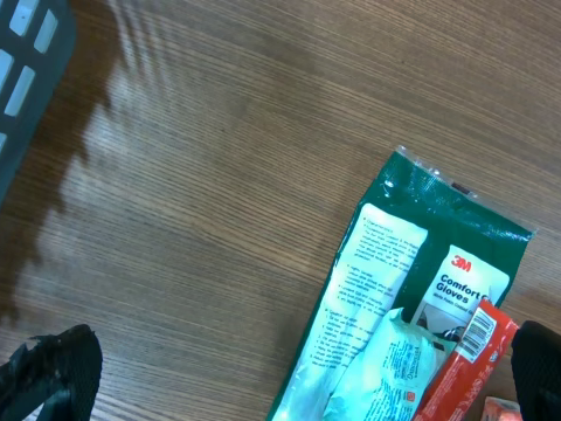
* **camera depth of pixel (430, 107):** 27.8 cm.
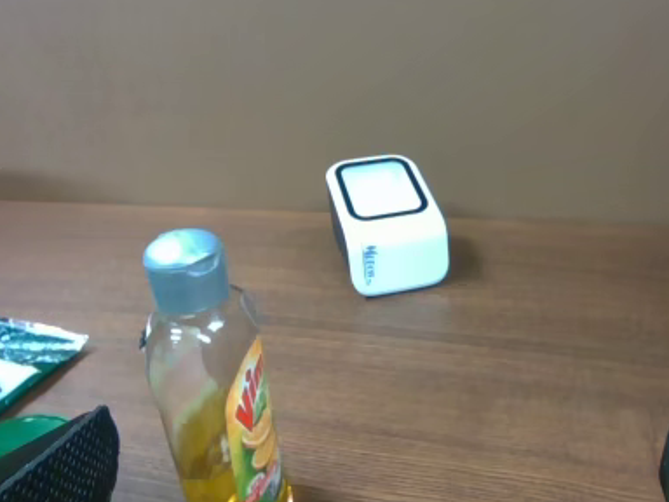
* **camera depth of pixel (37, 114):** 72.9 cm.
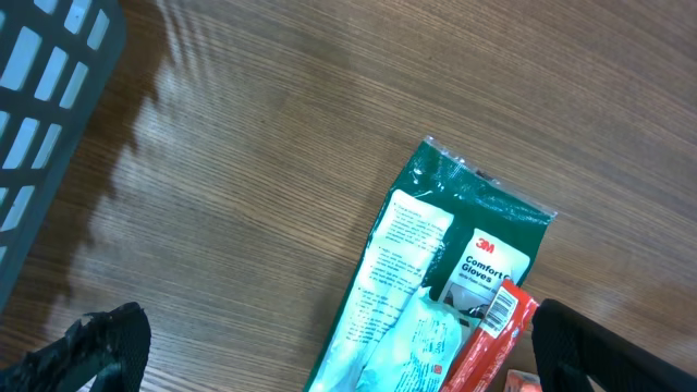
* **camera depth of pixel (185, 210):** 25.4 cm.
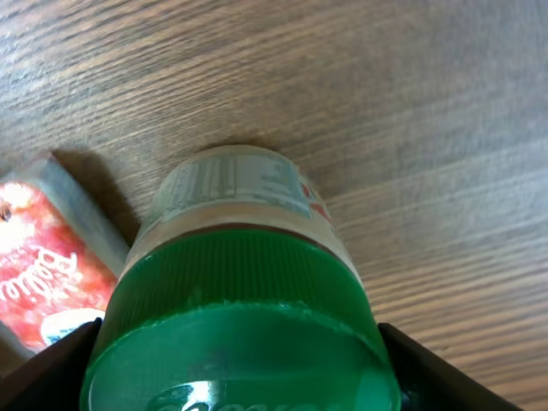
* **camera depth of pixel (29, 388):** 5.8 cm.
